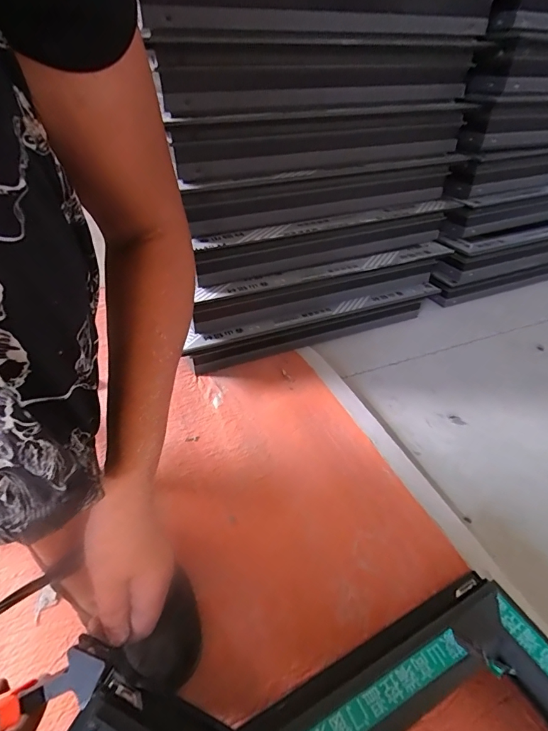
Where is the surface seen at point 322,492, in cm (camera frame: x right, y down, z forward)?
(6.4, 16.6, 51.2)

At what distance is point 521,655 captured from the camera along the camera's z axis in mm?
314

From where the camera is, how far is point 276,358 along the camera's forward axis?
0.734 metres

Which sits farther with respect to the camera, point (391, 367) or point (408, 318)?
point (408, 318)

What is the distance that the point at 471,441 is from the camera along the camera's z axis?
59.1 cm

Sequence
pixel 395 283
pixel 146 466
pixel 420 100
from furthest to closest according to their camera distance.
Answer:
pixel 395 283, pixel 420 100, pixel 146 466

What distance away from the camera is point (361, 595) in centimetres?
41.0

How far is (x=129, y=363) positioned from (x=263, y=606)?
289 mm

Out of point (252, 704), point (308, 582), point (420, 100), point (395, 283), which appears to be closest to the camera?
point (252, 704)

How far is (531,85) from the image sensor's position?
638mm

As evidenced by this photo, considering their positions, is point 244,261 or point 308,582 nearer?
point 308,582

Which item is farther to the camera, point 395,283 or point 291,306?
point 395,283

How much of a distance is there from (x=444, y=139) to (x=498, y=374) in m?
0.429

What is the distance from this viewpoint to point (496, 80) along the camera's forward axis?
2.050ft

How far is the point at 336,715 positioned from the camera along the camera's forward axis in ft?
0.939

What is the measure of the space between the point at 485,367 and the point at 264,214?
19.49 inches

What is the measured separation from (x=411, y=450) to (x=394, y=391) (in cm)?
12.6

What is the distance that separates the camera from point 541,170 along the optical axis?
0.807m

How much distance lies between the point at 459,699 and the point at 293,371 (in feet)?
1.551

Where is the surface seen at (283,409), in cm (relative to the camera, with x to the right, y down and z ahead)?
(1.5, 7.1, 62.5)

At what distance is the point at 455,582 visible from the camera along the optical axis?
415 mm

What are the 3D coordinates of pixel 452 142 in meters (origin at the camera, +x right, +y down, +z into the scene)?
(0.314, -0.392, 0.687)

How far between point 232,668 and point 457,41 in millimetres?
844
